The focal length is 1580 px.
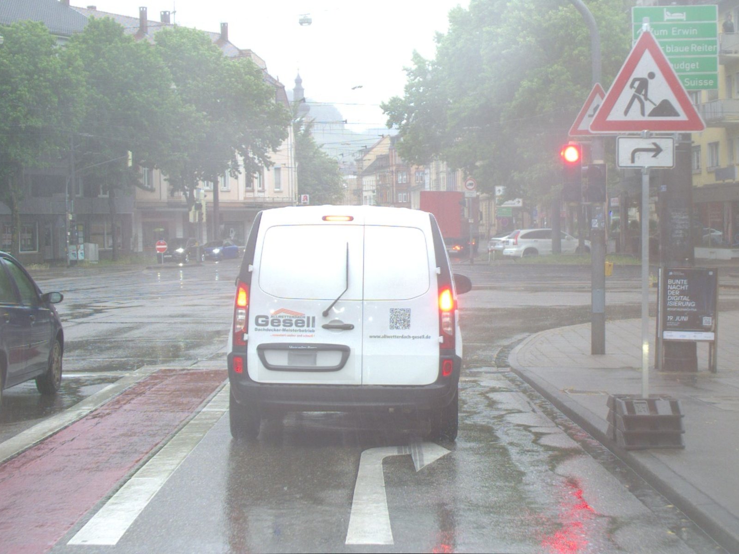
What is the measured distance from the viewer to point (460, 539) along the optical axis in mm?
11399

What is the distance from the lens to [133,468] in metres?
10.9

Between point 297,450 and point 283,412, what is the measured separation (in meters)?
0.29

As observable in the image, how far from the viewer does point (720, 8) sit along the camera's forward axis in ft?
61.5

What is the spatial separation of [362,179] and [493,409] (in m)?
1.90

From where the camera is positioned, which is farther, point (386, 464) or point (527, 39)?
point (527, 39)

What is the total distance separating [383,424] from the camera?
448 inches

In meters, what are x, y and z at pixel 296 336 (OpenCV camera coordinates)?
(-0.52, 0.43, 11.41)

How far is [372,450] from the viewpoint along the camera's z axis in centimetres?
1136

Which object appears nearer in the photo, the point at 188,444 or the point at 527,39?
the point at 188,444

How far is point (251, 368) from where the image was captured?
37.7 ft

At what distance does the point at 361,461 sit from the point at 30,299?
344cm

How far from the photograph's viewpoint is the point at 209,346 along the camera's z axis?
11462mm

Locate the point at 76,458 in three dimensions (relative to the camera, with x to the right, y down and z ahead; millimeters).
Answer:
(-2049, 1261, 11078)

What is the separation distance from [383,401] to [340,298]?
2.63ft

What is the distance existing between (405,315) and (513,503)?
2.30m

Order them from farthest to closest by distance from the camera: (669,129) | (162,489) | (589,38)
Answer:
(589,38), (669,129), (162,489)

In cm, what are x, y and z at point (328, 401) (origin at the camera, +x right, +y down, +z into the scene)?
(-29, 89, 1135)

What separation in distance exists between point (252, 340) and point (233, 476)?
3.38 feet

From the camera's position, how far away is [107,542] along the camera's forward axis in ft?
26.9

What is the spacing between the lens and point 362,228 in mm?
11379

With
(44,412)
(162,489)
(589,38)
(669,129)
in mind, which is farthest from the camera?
(589,38)

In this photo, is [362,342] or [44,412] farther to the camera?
[44,412]
